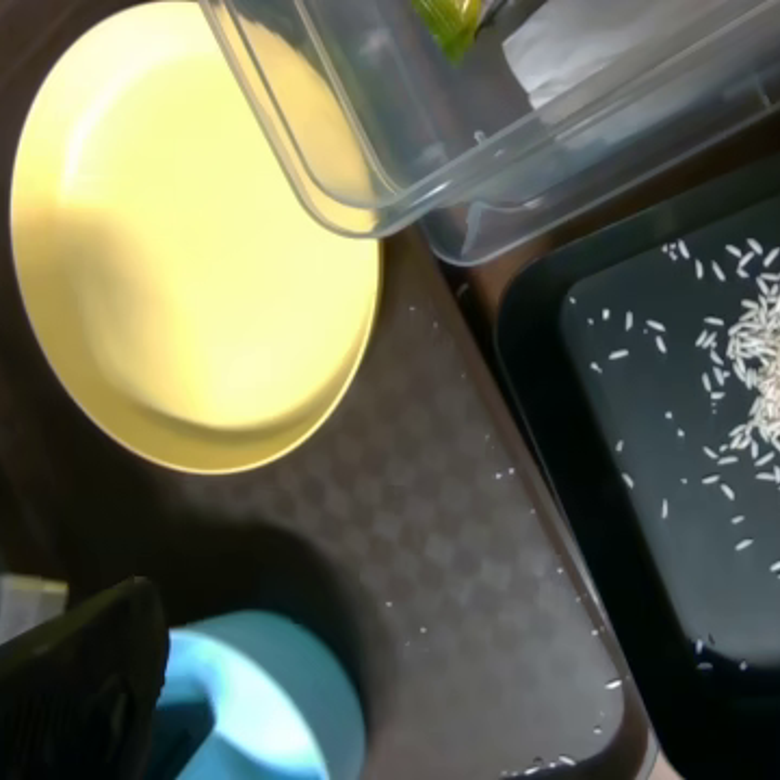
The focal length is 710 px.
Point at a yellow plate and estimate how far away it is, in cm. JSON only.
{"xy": [202, 300], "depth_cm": 30.4}
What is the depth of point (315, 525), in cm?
30.7
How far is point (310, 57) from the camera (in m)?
0.252
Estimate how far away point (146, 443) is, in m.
0.311
